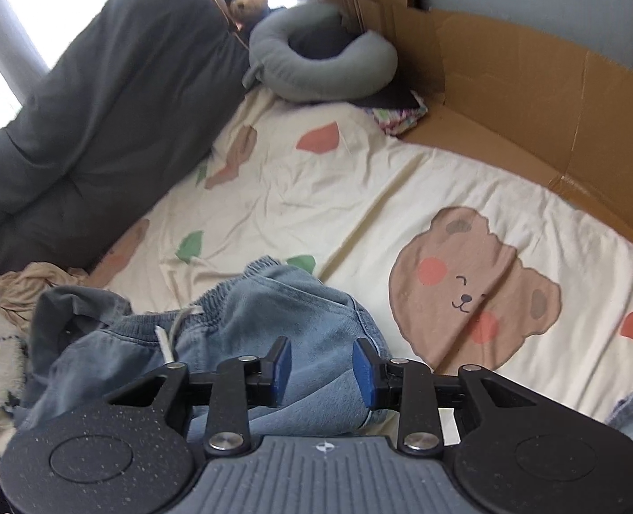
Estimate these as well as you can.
Compute the depth of the spot at pixel (x=405, y=187) in camera coordinates. (Unit: mm)
477 mm, roughly.
What's the distance between the spot at pixel (x=515, y=332) and the spot at pixel (x=401, y=67) (mm)?
Approximately 587 mm.
How much distance separates the camera from the spot at pixel (x=355, y=37) (mm)?
I'd say 596 mm.
